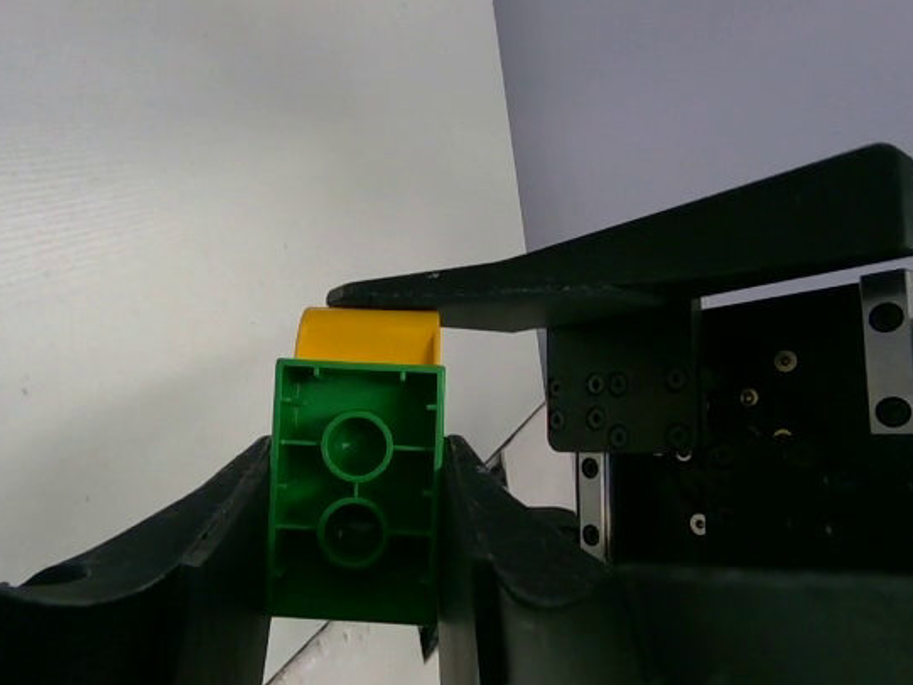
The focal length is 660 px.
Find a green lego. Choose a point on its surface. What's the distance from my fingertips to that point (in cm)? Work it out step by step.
Where the fingertips would meet: at (352, 449), depth ≈ 14.9 cm
Green lego: at (358, 427), depth ≈ 13.2 cm
Ahead = object depth − fingertip depth = 13.2 − 14.9 = -1.7 cm
Right of the fingertips ≈ 0.2 cm
Down from the fingertips ≈ -0.6 cm
Total distance = √(ahead² + right² + down²) = √((-1.7)² + 0.2² + (-0.6)²) = 1.8 cm
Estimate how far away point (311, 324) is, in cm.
14.8
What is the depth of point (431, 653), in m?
0.644
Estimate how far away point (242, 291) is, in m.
0.436
